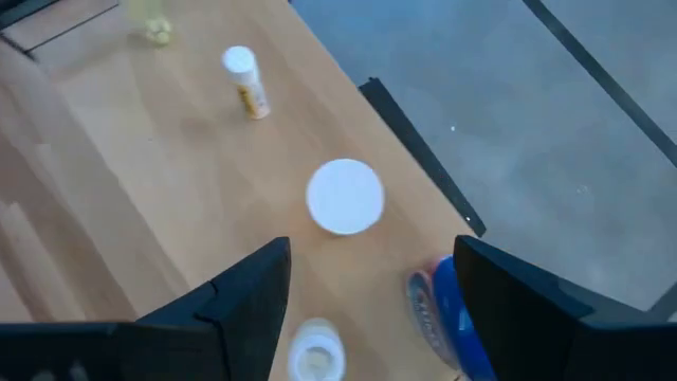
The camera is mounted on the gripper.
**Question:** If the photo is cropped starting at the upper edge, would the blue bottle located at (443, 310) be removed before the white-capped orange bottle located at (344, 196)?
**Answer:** no

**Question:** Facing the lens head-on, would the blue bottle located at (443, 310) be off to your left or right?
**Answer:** left

